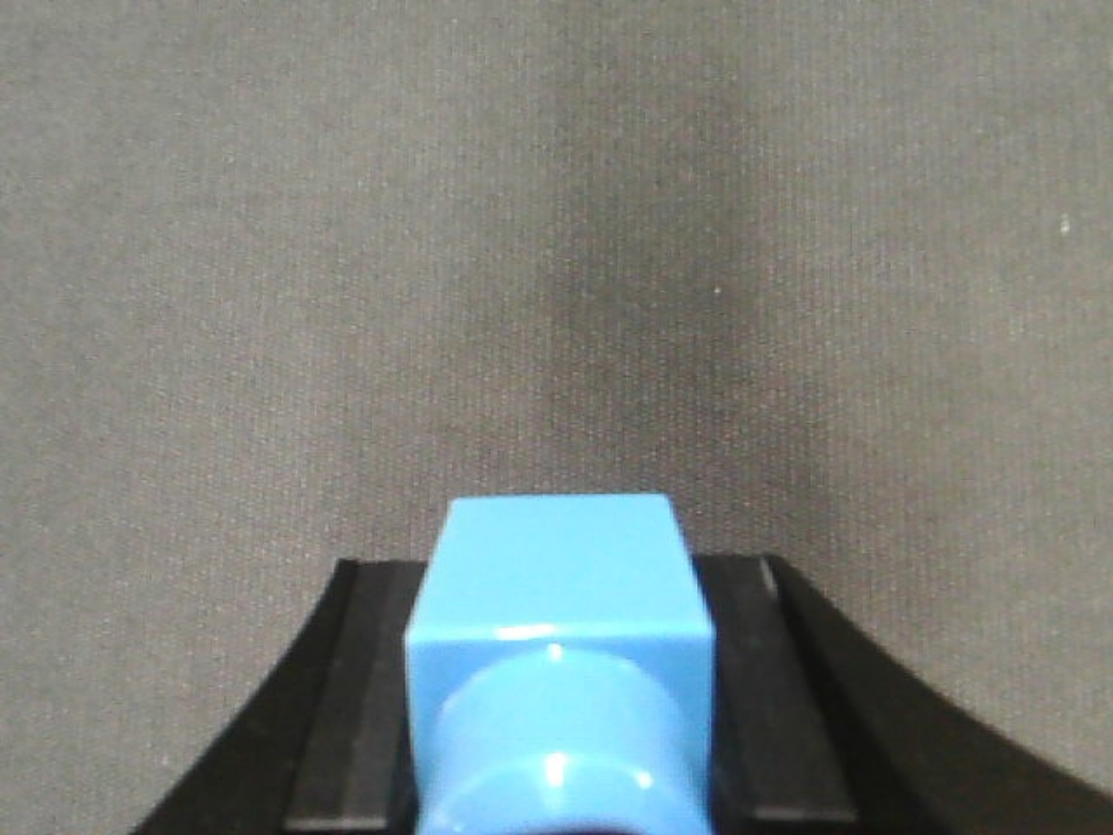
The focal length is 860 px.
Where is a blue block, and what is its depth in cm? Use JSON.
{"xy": [562, 634], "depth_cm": 8.0}
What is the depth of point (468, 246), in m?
0.236
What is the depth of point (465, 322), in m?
0.233
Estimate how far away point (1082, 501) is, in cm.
21.5
